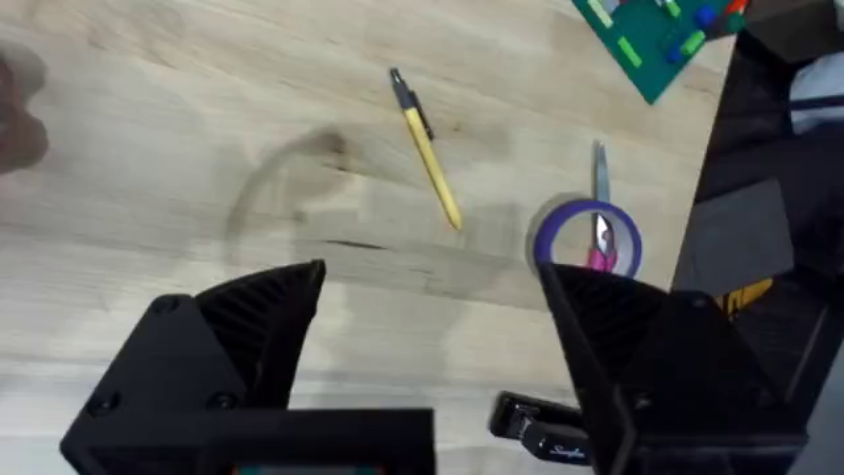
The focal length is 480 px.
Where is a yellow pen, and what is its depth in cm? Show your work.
Location: (409, 103)
Edges: (395, 68), (461, 227)
Size in pixels = sqrt((461 - 395)^2 + (227 - 68)^2) = 172 px
True size: about 14.4 cm
Distance from the camera = focal length * true size / size in pixels = 480 * 14.4 / 172 = 40.2 cm
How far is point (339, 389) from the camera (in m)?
0.419
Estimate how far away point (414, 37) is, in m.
0.399
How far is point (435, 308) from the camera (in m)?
0.436
